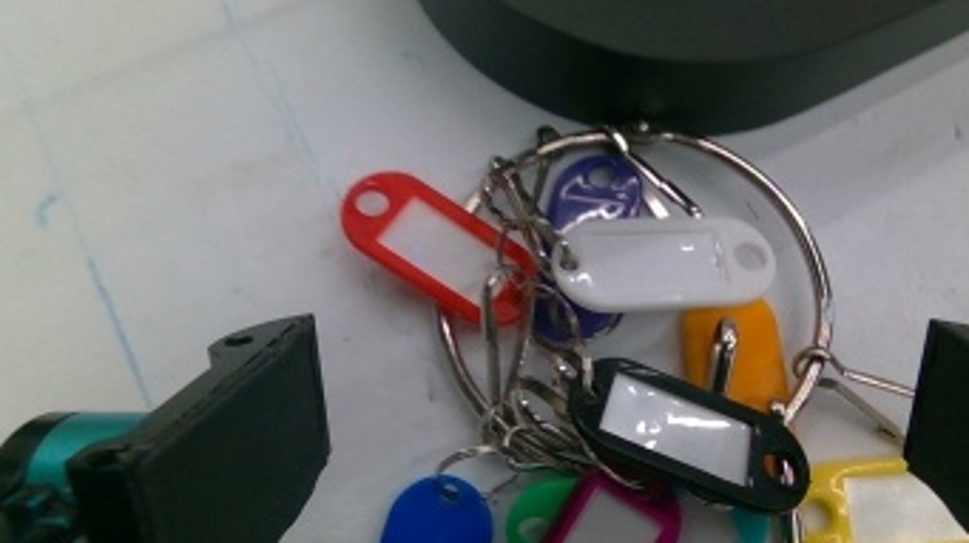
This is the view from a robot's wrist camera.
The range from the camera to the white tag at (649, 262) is 13.0 cm.
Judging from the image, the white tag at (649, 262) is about 4.8 cm long.
